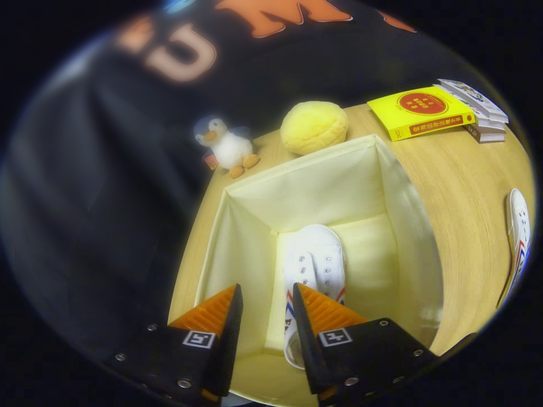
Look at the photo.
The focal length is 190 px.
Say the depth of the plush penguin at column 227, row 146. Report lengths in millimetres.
498 mm

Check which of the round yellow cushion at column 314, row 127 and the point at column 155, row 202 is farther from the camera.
the point at column 155, row 202

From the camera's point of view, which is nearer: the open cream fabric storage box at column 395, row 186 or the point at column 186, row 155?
the open cream fabric storage box at column 395, row 186

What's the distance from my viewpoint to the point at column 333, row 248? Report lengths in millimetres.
239 mm

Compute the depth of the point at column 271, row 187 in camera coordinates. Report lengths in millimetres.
225 mm

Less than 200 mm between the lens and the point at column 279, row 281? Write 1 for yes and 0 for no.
0

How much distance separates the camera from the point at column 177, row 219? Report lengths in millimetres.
850 mm

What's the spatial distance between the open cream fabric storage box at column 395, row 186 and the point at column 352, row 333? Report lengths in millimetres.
149 mm

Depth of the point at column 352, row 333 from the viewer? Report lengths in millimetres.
59 mm

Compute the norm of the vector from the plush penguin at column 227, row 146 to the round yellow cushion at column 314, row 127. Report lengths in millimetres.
262 mm

